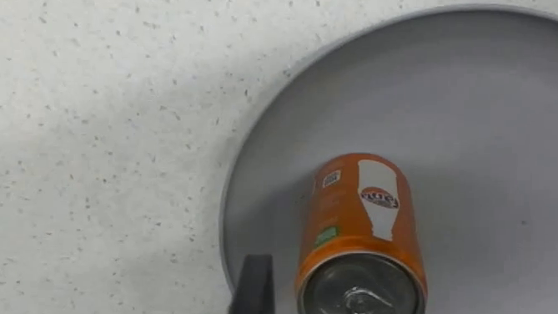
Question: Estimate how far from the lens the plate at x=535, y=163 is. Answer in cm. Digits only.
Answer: 32.8

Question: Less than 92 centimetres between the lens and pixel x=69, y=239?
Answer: Yes

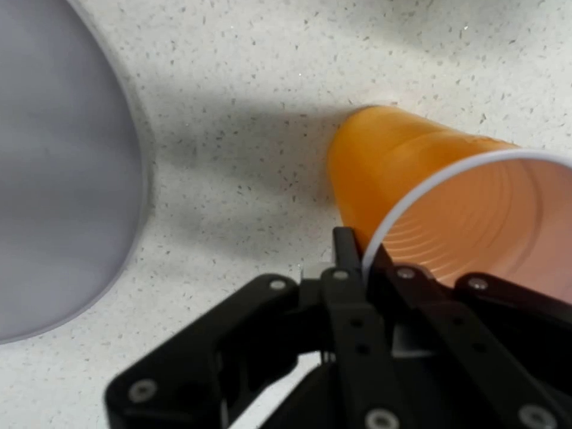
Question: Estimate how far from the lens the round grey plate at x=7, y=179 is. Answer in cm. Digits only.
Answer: 23.9

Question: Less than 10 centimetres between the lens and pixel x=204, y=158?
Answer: No

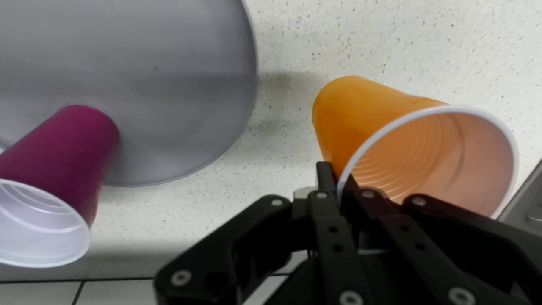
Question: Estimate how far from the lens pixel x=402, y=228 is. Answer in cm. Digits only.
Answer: 9.7

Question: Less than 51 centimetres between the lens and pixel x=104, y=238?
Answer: Yes

